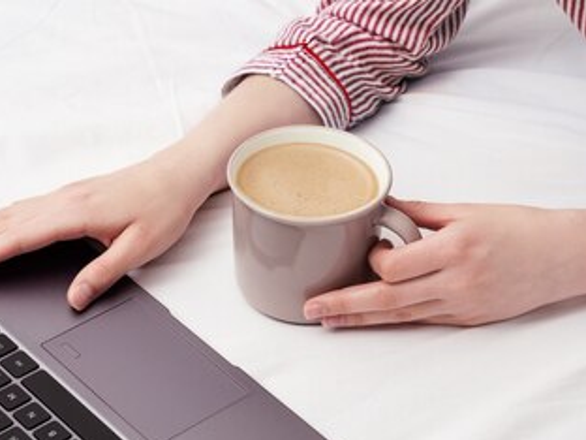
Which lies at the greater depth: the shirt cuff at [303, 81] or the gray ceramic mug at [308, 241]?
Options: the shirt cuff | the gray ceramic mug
the shirt cuff
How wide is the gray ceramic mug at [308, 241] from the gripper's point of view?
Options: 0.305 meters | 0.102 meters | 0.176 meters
0.102 meters
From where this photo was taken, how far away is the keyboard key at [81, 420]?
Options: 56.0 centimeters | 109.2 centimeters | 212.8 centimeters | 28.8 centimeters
109.2 centimeters
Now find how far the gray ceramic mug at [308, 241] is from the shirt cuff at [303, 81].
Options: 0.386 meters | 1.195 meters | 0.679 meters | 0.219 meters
0.219 meters
